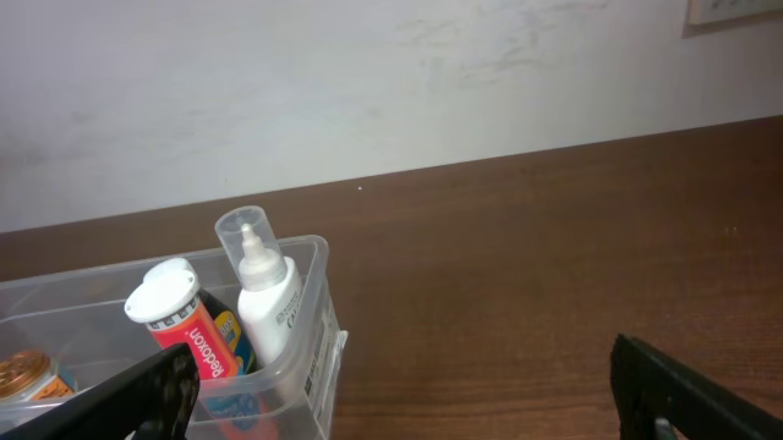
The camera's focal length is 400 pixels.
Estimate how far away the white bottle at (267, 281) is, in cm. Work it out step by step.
True size ~ 3.6 cm
Endpoints: (242, 289), (297, 274)
Size in the image = sqrt((297 - 242)**2 + (289 - 274)**2) = 57 px
Depth = focal length * true size / size in the image = 400 * 3.6 / 57 = 25.3 cm
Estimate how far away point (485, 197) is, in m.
0.507
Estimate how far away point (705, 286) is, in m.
0.314
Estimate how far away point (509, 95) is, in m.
0.563
